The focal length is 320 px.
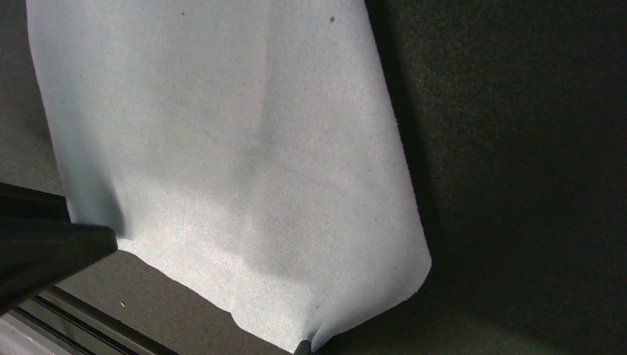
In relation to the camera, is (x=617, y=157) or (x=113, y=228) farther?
(x=113, y=228)

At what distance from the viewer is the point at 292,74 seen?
68mm

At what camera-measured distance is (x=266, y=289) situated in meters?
0.102

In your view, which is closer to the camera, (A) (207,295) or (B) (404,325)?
(B) (404,325)

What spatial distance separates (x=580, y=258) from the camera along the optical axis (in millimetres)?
64

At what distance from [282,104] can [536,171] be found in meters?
0.053

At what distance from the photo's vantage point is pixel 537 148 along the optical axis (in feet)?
0.194

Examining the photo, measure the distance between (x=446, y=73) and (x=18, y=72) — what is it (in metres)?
0.140

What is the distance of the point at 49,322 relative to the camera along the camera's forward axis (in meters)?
0.205

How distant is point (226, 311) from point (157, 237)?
0.123 ft

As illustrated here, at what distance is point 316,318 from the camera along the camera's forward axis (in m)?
0.099

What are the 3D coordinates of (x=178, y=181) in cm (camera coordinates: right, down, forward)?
(-4.0, 0.1, 9.8)

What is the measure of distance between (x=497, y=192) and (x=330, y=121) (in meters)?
0.038

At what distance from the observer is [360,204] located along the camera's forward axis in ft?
0.248

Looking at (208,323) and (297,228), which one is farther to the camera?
(208,323)

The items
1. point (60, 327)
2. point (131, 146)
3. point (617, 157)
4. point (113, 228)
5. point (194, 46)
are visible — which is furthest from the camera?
point (60, 327)

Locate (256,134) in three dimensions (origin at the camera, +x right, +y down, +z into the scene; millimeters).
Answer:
(-13, -11, 78)

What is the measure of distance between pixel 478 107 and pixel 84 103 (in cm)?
11.3

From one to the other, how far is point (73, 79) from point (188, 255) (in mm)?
67

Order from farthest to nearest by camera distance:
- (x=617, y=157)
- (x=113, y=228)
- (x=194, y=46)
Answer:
(x=113, y=228) > (x=194, y=46) > (x=617, y=157)

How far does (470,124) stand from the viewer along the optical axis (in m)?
0.062

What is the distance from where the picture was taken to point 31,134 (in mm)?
125

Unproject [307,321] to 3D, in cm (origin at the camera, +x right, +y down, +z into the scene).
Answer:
(-0.1, 4.5, 10.1)
